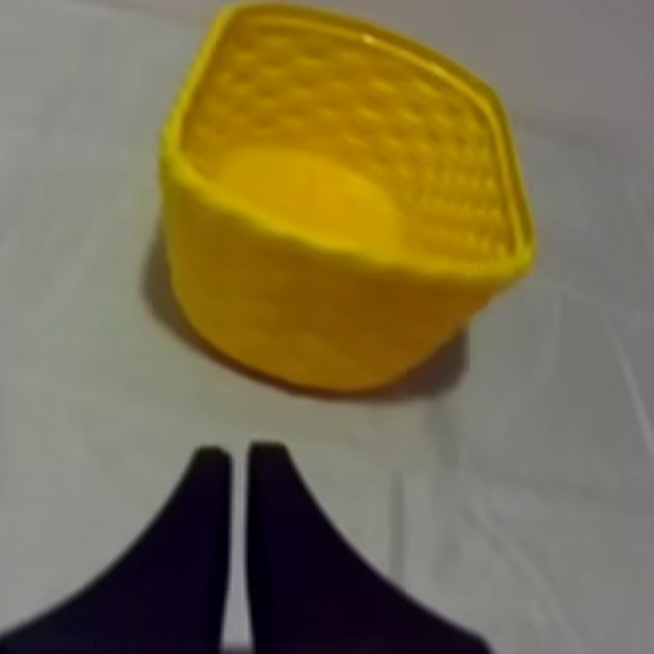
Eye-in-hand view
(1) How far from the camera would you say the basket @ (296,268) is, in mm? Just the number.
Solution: 317
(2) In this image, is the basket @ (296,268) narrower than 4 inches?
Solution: No
